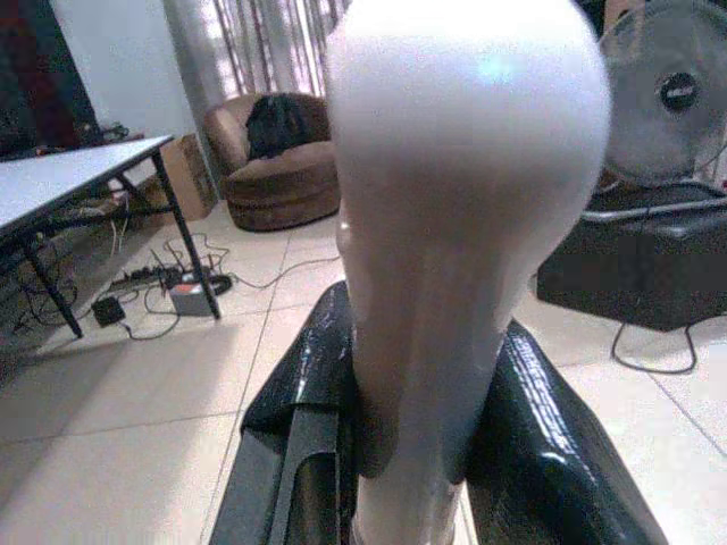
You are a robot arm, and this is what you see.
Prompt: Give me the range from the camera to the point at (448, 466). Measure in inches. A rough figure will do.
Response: 3 inches

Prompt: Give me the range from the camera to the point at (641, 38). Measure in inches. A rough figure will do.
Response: 41 inches

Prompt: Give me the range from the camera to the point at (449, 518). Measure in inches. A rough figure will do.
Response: 4 inches

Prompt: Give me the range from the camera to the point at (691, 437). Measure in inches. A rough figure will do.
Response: 37 inches

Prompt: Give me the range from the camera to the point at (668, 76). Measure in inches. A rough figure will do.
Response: 42 inches

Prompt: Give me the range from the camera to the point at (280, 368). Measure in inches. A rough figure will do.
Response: 3 inches

